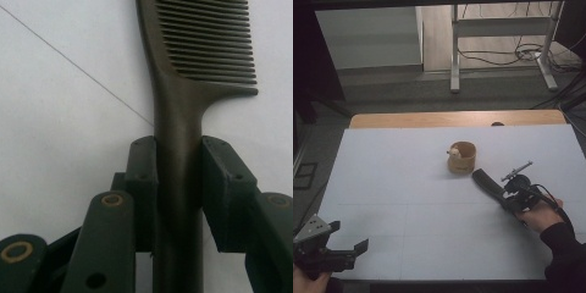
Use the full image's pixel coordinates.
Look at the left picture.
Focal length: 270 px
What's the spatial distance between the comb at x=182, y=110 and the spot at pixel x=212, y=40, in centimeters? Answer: 3.0 centimeters
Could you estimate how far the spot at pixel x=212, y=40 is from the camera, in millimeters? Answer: 97 millimeters
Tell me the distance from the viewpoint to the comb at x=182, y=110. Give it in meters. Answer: 0.090 meters
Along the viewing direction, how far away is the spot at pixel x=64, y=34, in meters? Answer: 0.122 meters
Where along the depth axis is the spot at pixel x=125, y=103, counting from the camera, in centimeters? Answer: 11.7 centimeters
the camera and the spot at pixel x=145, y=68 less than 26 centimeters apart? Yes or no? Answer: yes
